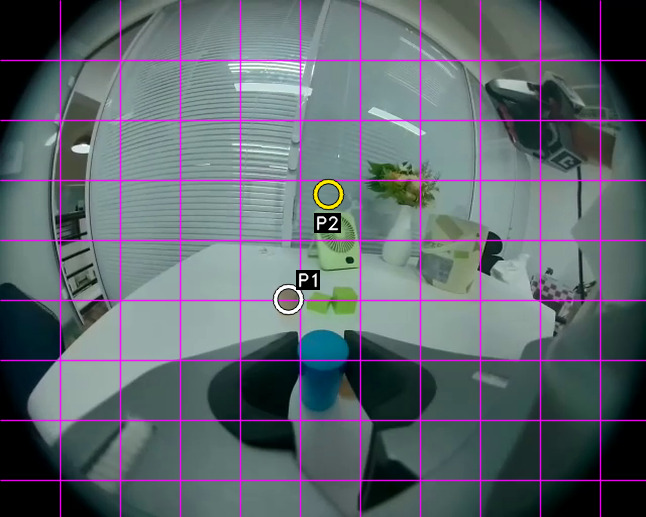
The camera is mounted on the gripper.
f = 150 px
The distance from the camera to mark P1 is 18.8 cm.
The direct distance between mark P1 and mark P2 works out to 43.5 cm.
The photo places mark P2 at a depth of 51.7 cm.
